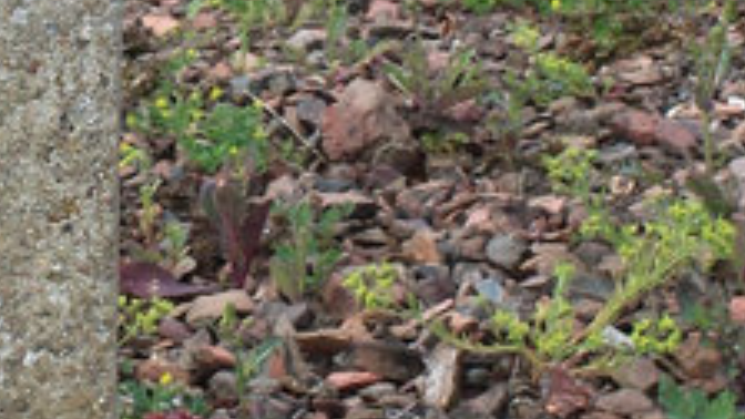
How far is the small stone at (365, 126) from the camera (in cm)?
413.7
